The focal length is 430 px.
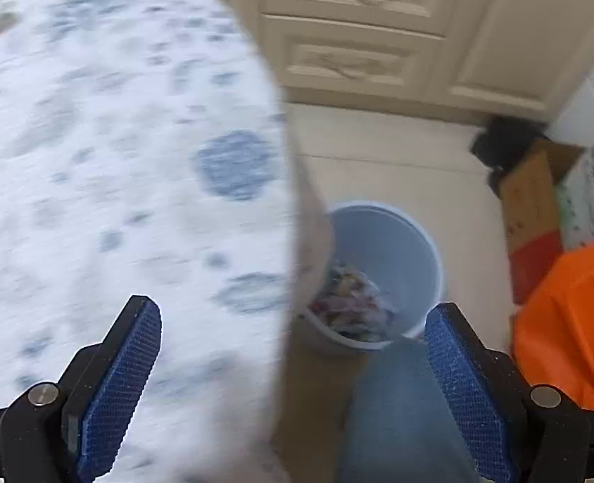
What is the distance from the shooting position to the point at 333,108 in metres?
1.128

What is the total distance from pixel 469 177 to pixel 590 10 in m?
0.537

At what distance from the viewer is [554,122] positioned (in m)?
1.045

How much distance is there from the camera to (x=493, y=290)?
96.4 centimetres

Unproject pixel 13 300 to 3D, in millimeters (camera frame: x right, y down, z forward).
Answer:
(-138, 33, 182)

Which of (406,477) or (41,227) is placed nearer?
(41,227)

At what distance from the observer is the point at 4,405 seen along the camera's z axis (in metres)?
0.158

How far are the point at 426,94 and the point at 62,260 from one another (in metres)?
1.028

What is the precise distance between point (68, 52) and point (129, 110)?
0.081 meters

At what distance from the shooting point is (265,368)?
0.182 m

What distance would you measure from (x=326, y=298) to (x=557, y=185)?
55.8 cm

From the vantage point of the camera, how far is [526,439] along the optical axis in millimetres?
69

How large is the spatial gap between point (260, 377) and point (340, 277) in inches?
28.53

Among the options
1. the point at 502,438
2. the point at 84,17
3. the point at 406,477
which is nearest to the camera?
the point at 502,438

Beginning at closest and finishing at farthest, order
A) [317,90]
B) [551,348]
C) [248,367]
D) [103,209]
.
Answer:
[248,367] < [103,209] < [551,348] < [317,90]

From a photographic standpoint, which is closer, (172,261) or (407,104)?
(172,261)

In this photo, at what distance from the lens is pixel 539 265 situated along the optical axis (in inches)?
33.82

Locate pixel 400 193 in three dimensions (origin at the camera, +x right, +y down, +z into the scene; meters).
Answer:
(0.252, -0.114, 1.045)

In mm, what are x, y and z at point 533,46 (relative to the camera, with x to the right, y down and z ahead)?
(552, -433, 833)

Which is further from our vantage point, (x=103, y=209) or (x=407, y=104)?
(x=407, y=104)

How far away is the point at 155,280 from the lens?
0.632 feet

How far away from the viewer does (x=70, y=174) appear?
21.2 cm

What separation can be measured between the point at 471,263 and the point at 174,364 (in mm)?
934
